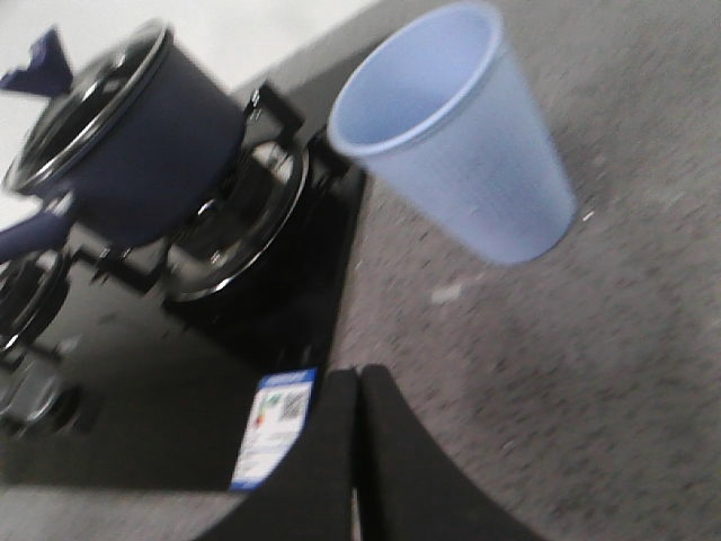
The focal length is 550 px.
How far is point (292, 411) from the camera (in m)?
0.306
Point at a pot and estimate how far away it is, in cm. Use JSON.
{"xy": [133, 141], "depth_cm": 35.6}
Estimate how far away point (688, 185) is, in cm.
24.3
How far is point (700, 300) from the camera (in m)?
0.213
